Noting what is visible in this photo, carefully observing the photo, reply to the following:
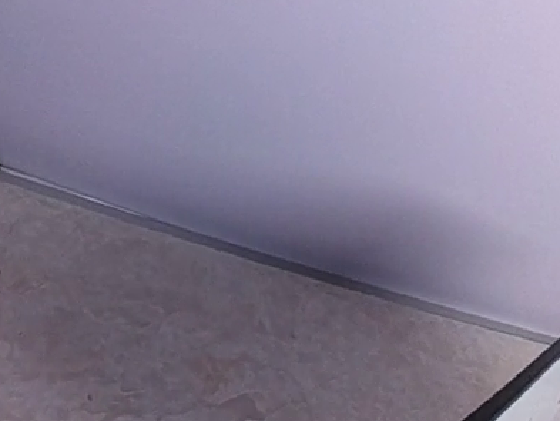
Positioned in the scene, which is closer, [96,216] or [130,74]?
[130,74]

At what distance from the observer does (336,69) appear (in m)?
0.47

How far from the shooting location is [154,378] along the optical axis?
407 mm

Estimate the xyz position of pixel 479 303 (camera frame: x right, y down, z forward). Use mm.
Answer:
(300, 138, 709)

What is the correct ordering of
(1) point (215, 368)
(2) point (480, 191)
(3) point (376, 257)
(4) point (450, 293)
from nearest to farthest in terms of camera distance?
(1) point (215, 368) → (2) point (480, 191) → (3) point (376, 257) → (4) point (450, 293)

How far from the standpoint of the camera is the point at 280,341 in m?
0.50

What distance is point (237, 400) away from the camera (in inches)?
16.80

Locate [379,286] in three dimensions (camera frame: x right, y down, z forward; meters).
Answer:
(0.135, 0.102, 0.669)

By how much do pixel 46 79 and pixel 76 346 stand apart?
0.861ft

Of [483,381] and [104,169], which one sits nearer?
[104,169]

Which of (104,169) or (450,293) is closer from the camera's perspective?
(104,169)

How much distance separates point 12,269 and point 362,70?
0.38m

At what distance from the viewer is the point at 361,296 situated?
24.21 inches

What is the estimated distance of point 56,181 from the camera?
541 millimetres

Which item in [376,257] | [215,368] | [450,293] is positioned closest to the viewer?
[215,368]

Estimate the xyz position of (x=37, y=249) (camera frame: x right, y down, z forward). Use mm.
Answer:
(-234, 35, 448)

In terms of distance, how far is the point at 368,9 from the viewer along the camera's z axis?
43.8 centimetres

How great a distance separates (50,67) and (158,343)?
28.8 cm

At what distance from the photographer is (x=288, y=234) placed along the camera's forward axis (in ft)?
1.98

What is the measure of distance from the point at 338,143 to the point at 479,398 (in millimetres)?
359

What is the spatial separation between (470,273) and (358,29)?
38.8cm

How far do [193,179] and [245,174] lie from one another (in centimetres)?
5.8

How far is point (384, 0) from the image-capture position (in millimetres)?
433
